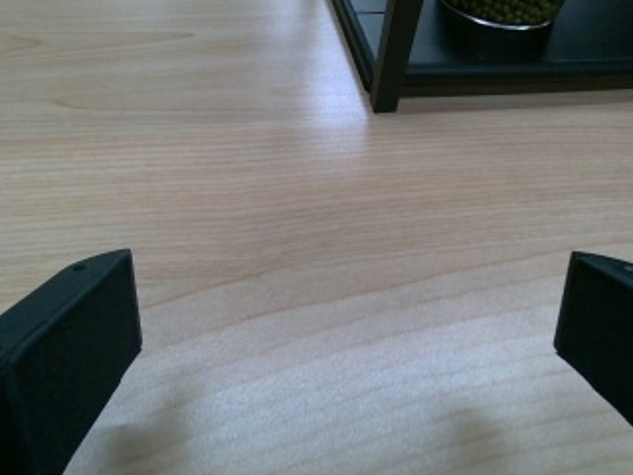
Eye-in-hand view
Prompt: Along the viewing direction, how far away is point <18, 321>? Use a full sentence.
Response: The distance from the camera to point <18, 321> comes out to 6.0 cm.

Prompt: Is the distance from the camera to point <32, 363> smaller than the distance from the camera to point <68, 78>? Yes or no?
Response: Yes

Prompt: How far into the scene is point <562, 414>, counting from the camera? Use a full sentence.
Response: The estimated depth of point <562, 414> from the camera is 11.0 cm.

Prompt: Depth estimate for point <190, 373>, please. Tell me briefly.
Response: Point <190, 373> is at a depth of 11.1 cm.

Prompt: how far apart point <18, 321> and point <562, 414>
Tell me briefly.
Response: From point <18, 321> to point <562, 414> it is 12.1 cm.

Prompt: point <499, 416> further than 6.6 cm from cam
Yes or no?
Response: Yes

